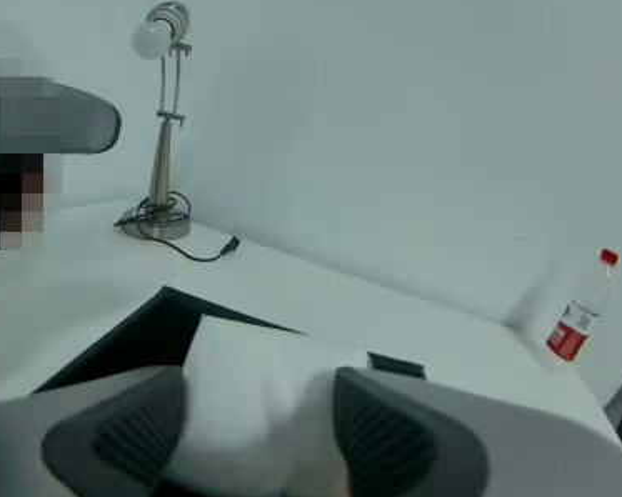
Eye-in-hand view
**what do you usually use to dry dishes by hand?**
a dish towel

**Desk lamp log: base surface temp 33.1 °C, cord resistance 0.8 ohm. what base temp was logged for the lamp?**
33.1 °C

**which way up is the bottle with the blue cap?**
It's upright, but the cap is red.

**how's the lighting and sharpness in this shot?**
The light is dim and slightly greenish, and the image is a bit soft.

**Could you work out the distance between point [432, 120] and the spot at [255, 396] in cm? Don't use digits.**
fifty-two centimetres

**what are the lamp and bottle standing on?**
They're on a plain white tabletop against a pale wall.

